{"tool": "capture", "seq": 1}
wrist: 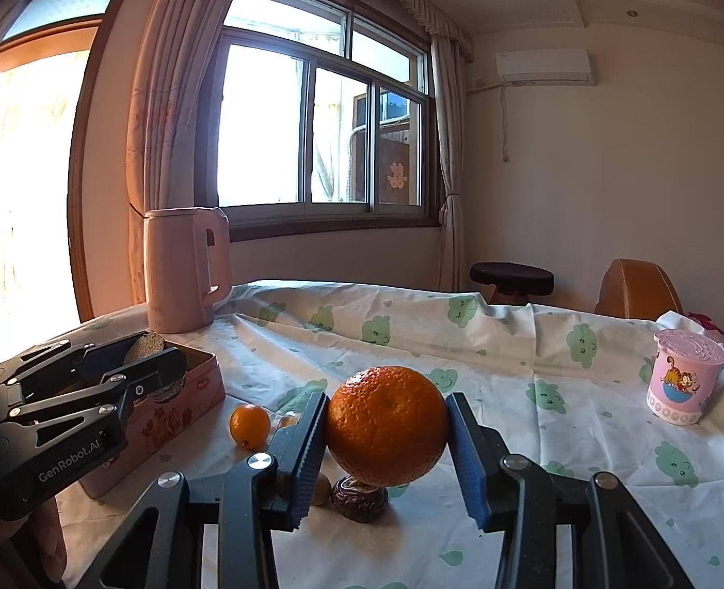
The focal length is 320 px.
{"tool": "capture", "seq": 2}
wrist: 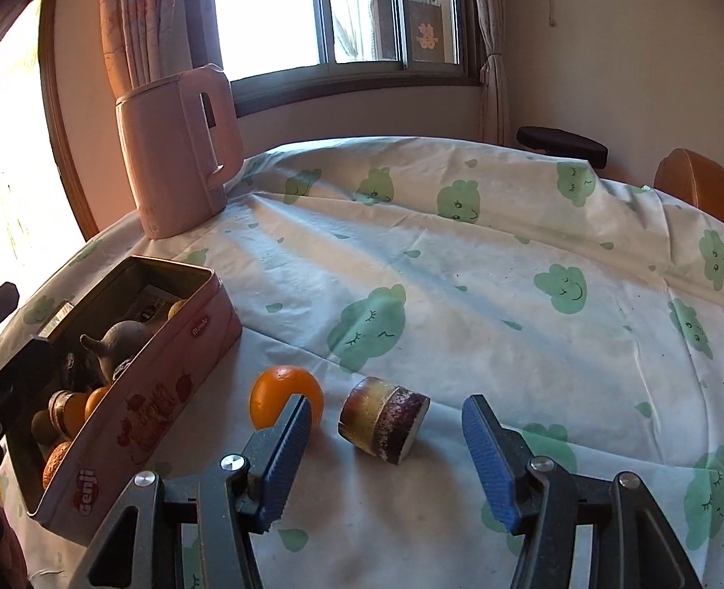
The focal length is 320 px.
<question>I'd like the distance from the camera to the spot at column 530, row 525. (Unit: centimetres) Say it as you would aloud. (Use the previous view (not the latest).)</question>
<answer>Four centimetres.</answer>
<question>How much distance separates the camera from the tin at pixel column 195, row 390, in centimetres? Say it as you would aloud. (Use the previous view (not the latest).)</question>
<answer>Twenty-seven centimetres.</answer>
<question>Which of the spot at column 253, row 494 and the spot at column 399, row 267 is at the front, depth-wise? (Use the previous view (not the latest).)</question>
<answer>The spot at column 253, row 494.</answer>
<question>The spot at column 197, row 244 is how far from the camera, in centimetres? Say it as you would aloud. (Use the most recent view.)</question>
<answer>Thirty-two centimetres.</answer>
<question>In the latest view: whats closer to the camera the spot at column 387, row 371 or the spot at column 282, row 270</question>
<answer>The spot at column 387, row 371.</answer>
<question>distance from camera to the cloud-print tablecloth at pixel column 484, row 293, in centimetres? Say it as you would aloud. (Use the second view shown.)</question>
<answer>Twenty-one centimetres.</answer>
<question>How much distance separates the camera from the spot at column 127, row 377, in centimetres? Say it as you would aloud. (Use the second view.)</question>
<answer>Thirteen centimetres.</answer>
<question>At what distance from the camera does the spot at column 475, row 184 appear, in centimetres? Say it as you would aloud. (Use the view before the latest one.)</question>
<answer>Two hundred forty-one centimetres.</answer>
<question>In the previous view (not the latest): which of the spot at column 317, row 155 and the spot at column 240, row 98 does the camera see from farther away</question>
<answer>The spot at column 317, row 155.</answer>
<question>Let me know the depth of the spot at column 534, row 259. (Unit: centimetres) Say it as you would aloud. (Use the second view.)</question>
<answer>Twenty-three centimetres.</answer>
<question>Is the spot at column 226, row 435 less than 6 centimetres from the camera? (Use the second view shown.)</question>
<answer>No.</answer>
